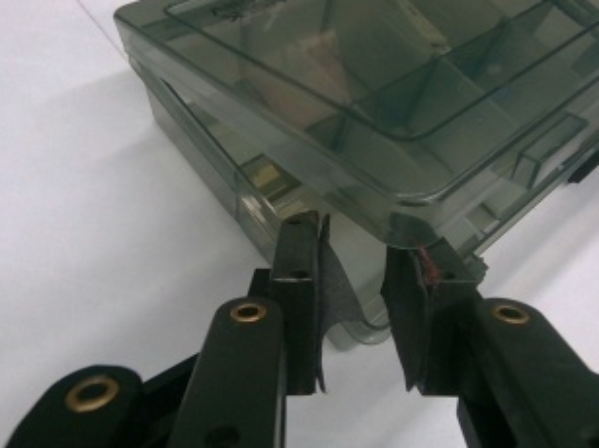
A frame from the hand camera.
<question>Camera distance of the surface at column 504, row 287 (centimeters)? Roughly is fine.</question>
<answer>17</answer>
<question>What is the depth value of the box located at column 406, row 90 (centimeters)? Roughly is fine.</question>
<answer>15</answer>
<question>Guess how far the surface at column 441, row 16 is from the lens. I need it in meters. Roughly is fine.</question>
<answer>0.19</answer>
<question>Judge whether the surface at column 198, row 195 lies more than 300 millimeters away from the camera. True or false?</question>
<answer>False</answer>
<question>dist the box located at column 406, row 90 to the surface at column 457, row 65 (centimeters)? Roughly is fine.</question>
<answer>3</answer>
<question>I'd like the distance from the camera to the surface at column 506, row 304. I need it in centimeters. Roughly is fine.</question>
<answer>7</answer>
